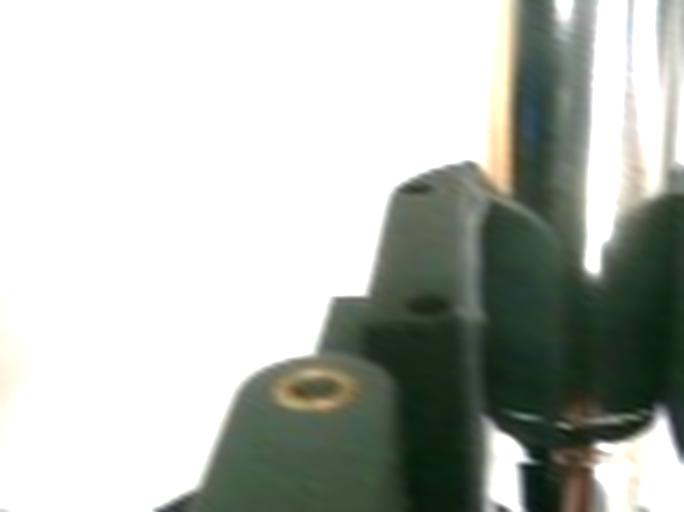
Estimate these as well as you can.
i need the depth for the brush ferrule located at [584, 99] Roughly 9.8cm
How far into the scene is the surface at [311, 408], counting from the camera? Roughly 7.7cm
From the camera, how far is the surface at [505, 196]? Roughly 10.3cm
